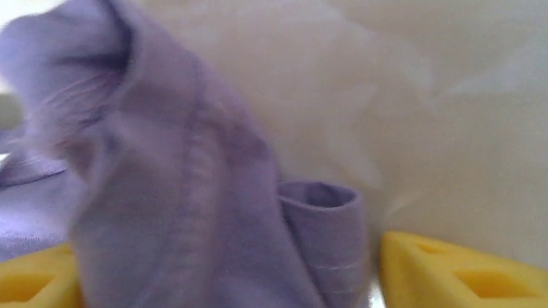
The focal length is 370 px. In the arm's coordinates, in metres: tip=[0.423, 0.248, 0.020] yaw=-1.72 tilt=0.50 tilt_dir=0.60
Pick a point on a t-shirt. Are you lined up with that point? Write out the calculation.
T-shirt: pixel (159, 190)
Spot straight below the gripper: (254, 248)
Error right in the image ≈ -0.010 m
Error up in the image ≈ 0.022 m
Image right, in the arm's axes = (cos(yaw), sin(yaw)) = (cos(-1.72), sin(-1.72)) = (-0.149, -0.989)
Image up, in the arm's axes = (-sin(yaw), cos(yaw)) = (0.989, -0.149)
Move = error right * image right + error up * image up = -0.010 * (-0.149, -0.989) + 0.022 * (0.989, -0.149) = (0.023, 0.007) m
Target = tip + move = (0.423, 0.248) + (0.023, 0.007) = (0.446, 0.255) m
Length of the move = sqrt(0.023^2 + 0.007^2) = 0.024 m
Lined up (within 0.02 m)? 0.024 >= 0.02, so no
